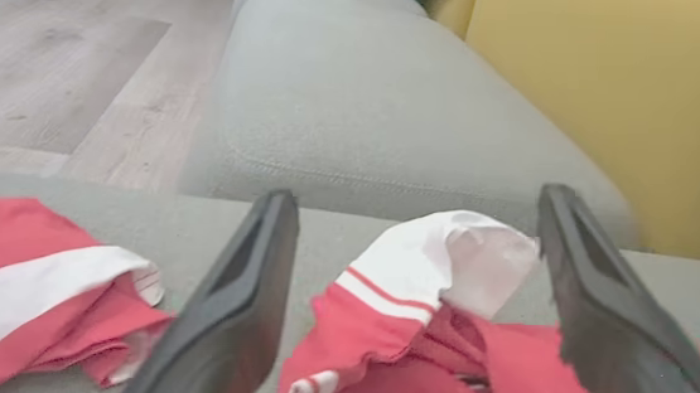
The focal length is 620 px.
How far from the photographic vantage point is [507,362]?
29.5 centimetres

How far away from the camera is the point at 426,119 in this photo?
80.2cm

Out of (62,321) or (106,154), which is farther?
(106,154)

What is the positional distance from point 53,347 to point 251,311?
247 millimetres

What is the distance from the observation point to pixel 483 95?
100.0 cm

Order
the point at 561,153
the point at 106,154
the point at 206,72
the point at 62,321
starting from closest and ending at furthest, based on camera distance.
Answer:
the point at 62,321
the point at 561,153
the point at 106,154
the point at 206,72

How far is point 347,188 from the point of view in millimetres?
665

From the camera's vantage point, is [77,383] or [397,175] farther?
[397,175]

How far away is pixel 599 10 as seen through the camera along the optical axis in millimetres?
1001

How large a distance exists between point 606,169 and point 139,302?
2.521 ft

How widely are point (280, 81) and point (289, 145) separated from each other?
181 mm

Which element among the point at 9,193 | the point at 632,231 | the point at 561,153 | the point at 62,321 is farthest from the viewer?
the point at 561,153

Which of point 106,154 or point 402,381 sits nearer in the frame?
point 402,381

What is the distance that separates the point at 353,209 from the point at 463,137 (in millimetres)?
198

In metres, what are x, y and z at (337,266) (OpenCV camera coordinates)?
(-0.008, 0.047, 0.423)

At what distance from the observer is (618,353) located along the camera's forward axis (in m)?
0.073

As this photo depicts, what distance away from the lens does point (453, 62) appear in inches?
45.98

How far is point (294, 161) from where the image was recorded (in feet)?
2.185

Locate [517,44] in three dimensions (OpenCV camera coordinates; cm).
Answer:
(37.2, -33.7, 131.8)

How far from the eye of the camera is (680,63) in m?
0.779

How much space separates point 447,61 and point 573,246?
1.123 m

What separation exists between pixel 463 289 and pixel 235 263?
26.2 cm

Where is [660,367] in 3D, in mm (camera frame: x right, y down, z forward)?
(35, 19, 67)
